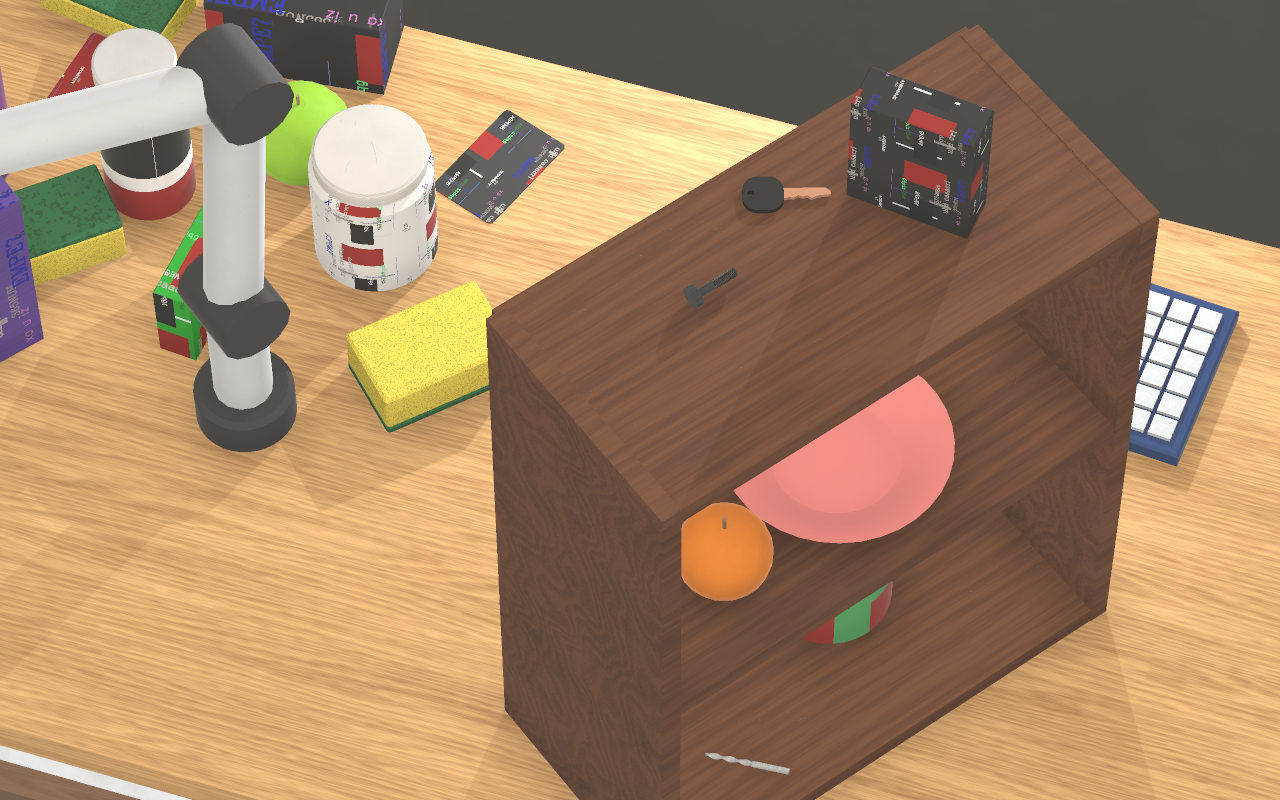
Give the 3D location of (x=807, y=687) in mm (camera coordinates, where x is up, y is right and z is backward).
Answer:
(-189, 110, -3465)

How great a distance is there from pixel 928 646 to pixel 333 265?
50.3 centimetres

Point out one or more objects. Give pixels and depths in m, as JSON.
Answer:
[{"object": "key", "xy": [774, 194], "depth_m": 3.137}]

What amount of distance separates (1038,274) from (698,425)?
0.746 feet

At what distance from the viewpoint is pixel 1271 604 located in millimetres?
3515

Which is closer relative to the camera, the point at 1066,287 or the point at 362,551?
the point at 1066,287

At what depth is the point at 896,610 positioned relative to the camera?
3497mm

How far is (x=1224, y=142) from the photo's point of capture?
161.55 inches

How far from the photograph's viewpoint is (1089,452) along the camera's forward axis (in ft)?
10.877

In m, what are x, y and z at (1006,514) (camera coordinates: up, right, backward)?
(-0.077, 0.246, -3.534)

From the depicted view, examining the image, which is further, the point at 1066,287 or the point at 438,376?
the point at 438,376

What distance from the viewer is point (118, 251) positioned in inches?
144.36

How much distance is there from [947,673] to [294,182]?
1.944ft

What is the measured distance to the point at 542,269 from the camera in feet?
12.032

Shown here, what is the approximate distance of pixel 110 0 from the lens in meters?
3.762

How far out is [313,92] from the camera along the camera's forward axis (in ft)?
12.043

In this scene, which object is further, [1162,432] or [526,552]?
[1162,432]

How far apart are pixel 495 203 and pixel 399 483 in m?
0.241
